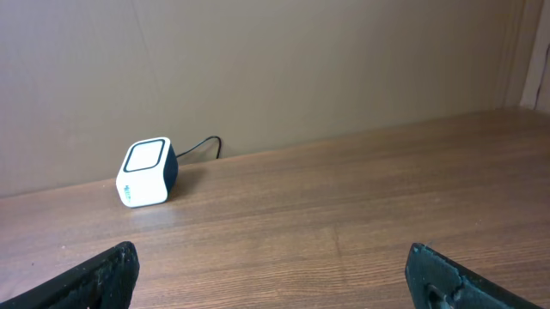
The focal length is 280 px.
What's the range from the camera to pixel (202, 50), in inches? About 21.6 in.
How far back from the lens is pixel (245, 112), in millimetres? About 608 mm.
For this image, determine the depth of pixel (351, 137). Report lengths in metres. About 0.615 m.
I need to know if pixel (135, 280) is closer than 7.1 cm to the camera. No.
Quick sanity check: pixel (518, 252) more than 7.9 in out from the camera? Yes.
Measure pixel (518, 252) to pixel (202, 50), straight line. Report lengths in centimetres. About 56.5 cm.
